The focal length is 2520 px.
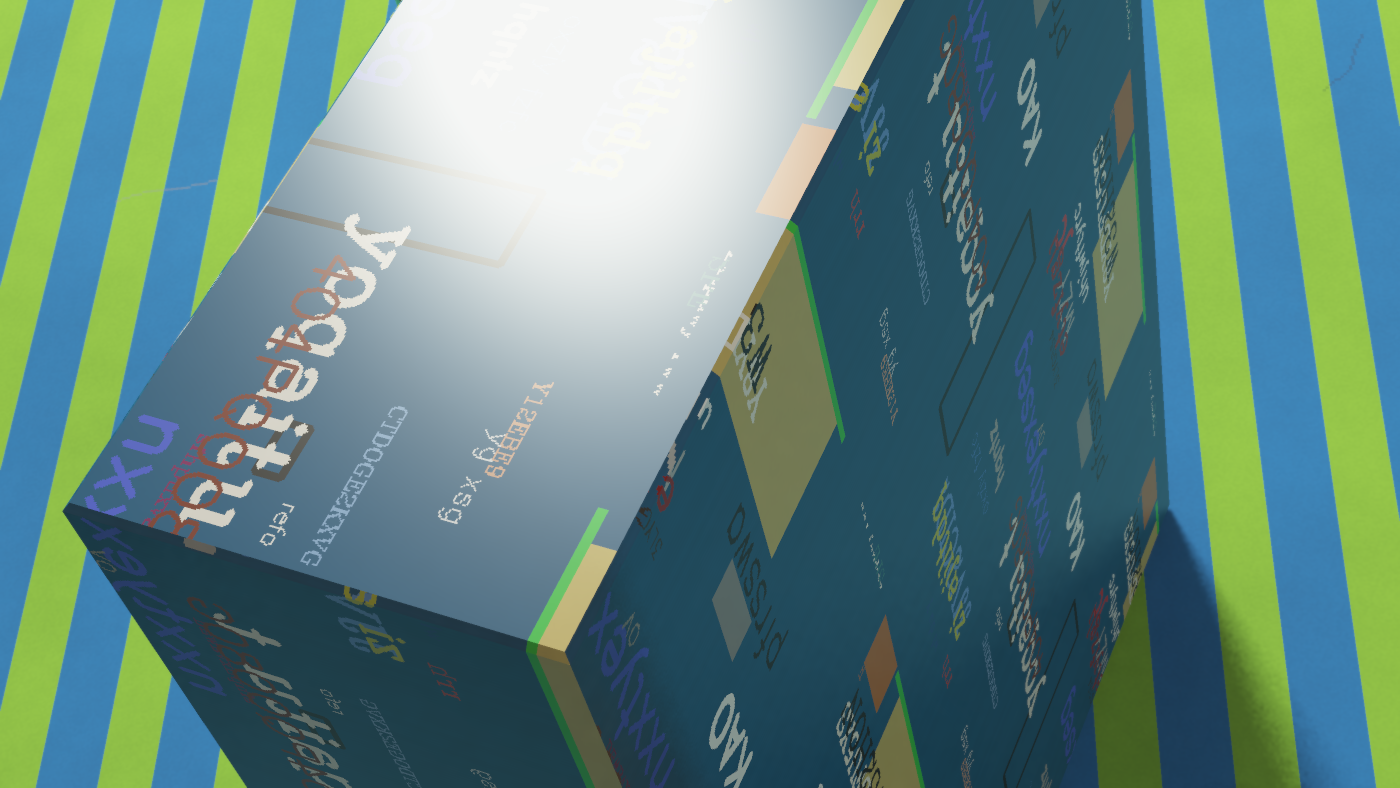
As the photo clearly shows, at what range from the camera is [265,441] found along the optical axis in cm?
26.0

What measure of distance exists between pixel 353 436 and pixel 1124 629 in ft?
0.776

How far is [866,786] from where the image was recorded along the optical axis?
1.102 feet

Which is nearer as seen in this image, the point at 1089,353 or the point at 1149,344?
the point at 1089,353

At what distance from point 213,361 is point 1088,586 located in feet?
0.666

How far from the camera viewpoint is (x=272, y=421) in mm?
261

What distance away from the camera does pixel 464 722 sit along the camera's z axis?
26.0cm

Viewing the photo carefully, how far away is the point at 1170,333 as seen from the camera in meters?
0.501

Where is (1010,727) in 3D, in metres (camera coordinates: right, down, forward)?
(0.049, 0.053, 0.402)

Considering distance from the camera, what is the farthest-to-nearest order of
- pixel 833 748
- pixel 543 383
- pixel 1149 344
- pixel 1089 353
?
pixel 1149 344
pixel 1089 353
pixel 833 748
pixel 543 383

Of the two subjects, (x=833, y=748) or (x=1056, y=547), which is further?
(x=1056, y=547)

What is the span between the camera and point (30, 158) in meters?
0.590

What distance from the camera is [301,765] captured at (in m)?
0.292

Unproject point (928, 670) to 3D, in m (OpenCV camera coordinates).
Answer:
(0.032, 0.038, 0.351)

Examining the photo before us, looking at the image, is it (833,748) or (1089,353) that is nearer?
(833,748)

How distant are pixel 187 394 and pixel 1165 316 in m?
0.280

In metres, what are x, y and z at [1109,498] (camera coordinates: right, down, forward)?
(0.070, 0.018, 0.428)

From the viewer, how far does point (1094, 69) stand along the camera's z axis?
358mm

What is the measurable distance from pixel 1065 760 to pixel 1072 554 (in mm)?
49

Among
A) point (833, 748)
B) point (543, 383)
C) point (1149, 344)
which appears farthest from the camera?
point (1149, 344)

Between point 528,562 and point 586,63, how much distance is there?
0.067 meters

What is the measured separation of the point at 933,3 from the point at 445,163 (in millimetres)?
59

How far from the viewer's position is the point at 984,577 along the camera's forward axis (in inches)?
14.42
